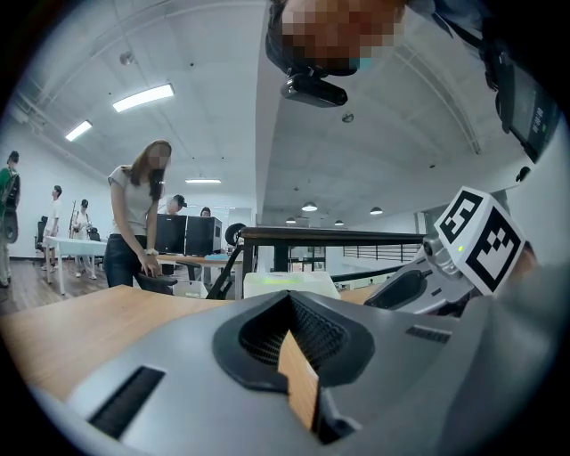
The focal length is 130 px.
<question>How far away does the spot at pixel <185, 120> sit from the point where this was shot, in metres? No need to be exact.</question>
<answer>It's roughly 1.99 m from the lens.</answer>
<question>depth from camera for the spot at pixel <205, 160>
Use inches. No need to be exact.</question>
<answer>Roughly 135 in.</answer>
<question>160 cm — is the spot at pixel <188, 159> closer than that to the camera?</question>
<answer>no</answer>
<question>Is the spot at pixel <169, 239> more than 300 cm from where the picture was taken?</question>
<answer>no</answer>
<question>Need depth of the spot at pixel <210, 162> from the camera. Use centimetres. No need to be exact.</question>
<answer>It's about 355 cm away.</answer>
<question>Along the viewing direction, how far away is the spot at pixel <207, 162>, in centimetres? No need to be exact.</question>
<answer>That's 353 cm.</answer>
